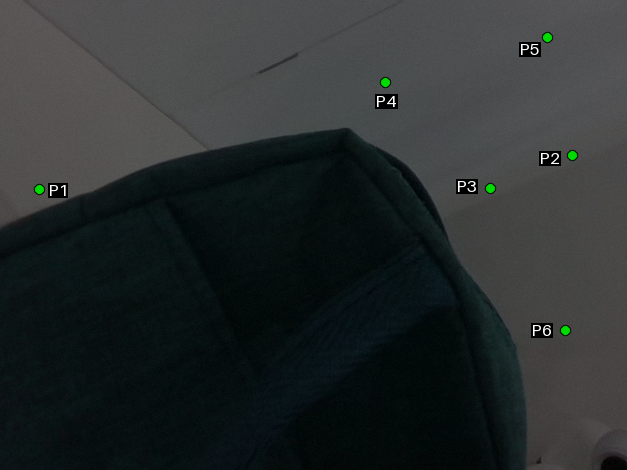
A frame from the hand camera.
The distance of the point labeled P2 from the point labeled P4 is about 0.90 m.
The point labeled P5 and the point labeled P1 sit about 0.63 m from each other.
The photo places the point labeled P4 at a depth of 0.68 m.
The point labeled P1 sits 0.33 m from the camera.
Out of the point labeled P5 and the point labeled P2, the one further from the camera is the point labeled P2.
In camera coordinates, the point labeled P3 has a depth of 1.44 m.
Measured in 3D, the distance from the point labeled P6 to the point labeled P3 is 0.41 m.
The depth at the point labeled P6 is 1.50 m.
